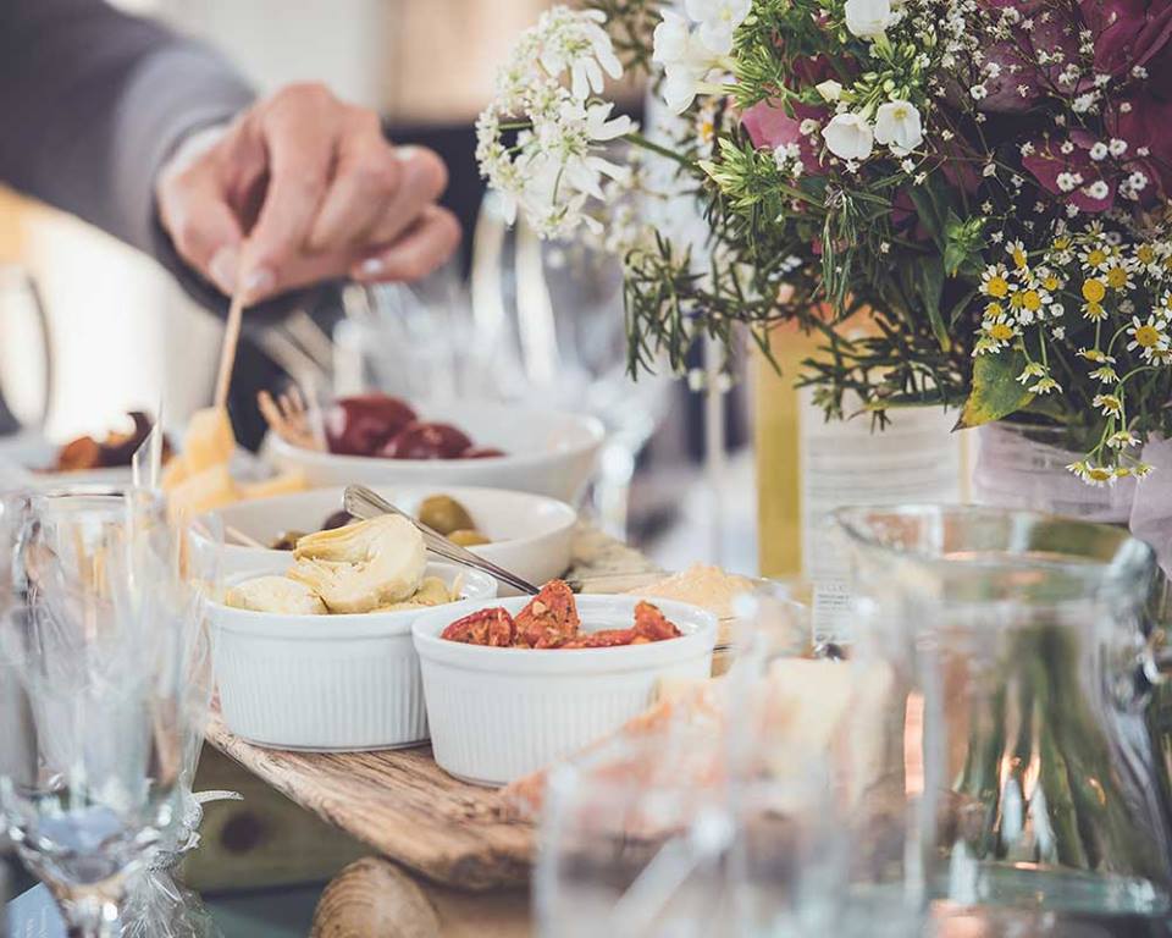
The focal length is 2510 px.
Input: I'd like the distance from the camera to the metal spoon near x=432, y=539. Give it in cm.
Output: 83.7cm
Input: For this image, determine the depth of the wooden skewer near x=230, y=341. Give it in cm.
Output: 102.9cm
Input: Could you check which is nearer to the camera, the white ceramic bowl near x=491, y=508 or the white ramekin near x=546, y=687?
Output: the white ramekin
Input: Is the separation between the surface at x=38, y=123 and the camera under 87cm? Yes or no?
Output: no
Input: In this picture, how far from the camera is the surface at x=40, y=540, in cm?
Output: 70.1cm
